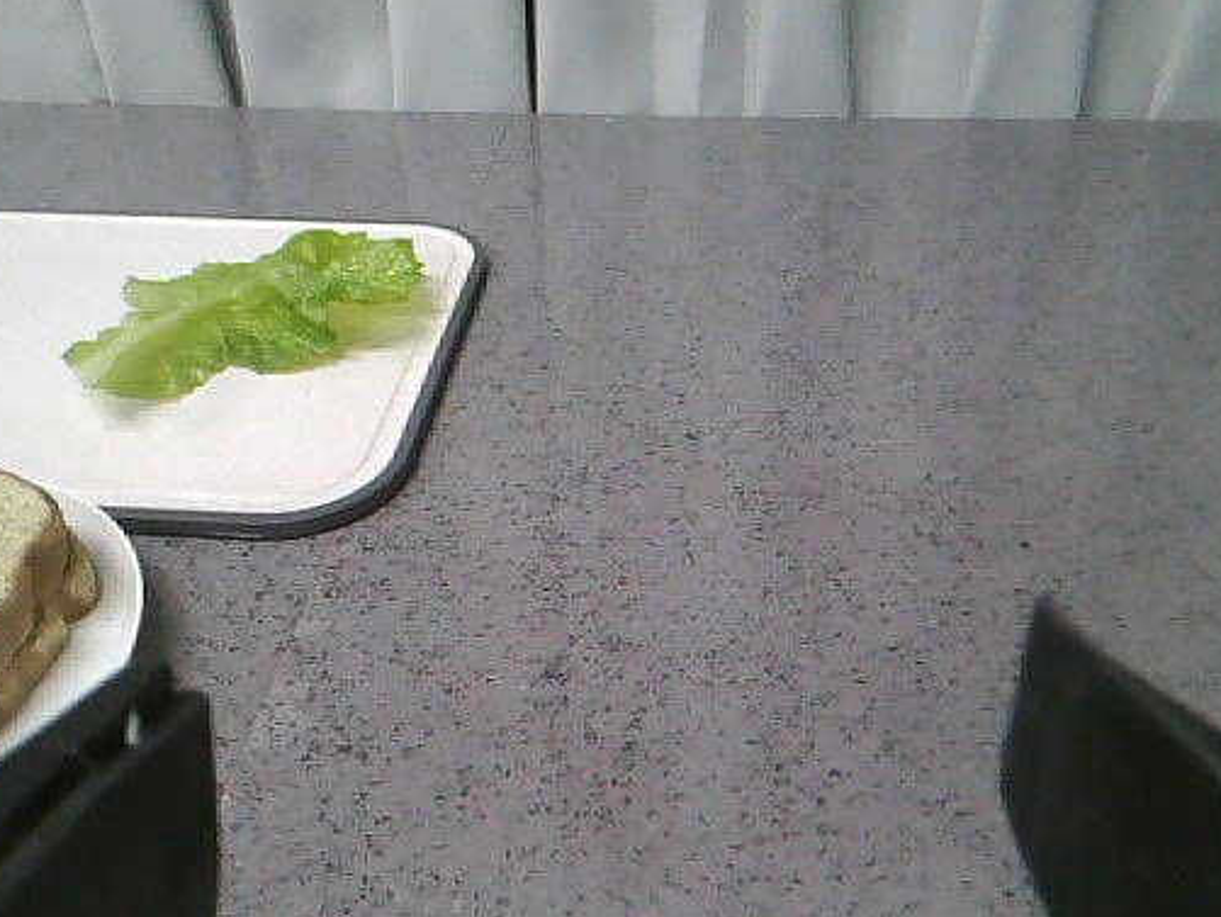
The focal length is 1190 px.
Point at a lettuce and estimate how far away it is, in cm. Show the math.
Position in the image: (205, 322)
Opposite edges: (71, 364), (422, 267)
Apparent span = √((422 − 71)² + (364 − 267)²) = 364 px
Physical span ≈ 15.0 cm
Distance = focal length × physical span / apparent span = 1190 × 15.0 / 364 = 49.0 cm
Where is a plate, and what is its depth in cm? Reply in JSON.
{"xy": [103, 638], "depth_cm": 36.6}
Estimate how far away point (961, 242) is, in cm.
60.4
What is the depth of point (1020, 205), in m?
0.639
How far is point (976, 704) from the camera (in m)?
0.349
